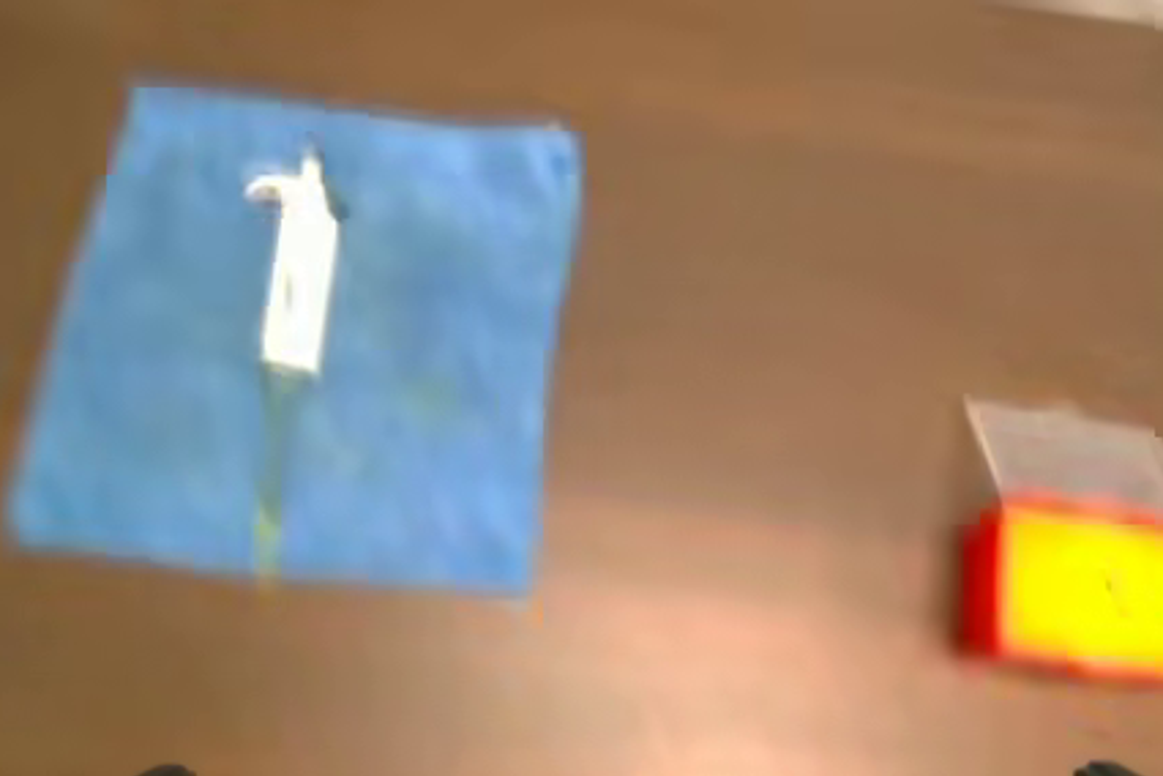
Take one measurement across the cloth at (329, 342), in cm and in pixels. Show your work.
Real size: about 29.4 cm
Opposite edges: (60, 308), (553, 371)
Size in pixels = sqrt((553 - 60)^2 + (371 - 308)^2) = 497 px
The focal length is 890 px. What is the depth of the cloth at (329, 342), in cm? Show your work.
Depth = focal length * real size / size in pixels = 890 * 29.4 / 497 = 52.6 cm
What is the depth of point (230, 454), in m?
0.504
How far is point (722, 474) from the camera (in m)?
0.528
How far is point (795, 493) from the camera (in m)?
0.529
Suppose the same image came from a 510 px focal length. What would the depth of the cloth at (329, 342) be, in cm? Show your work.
Depth = focal length * real size / size in pixels = 510 * 29.4 / 497 = 30.2 cm
